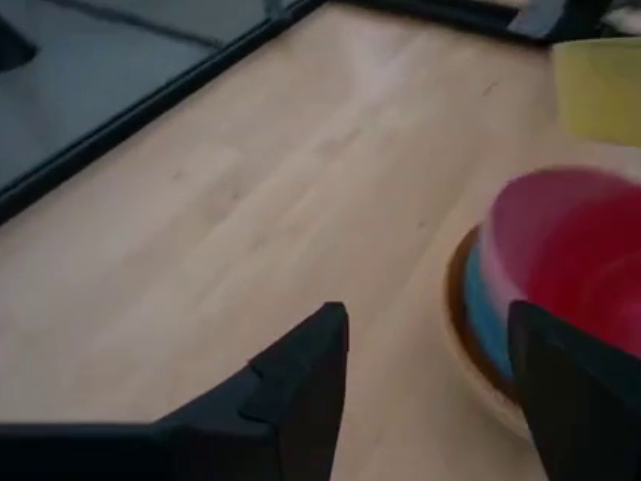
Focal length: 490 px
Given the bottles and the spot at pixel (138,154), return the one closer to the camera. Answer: Not visible
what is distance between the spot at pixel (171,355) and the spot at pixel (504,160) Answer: Around 35cm
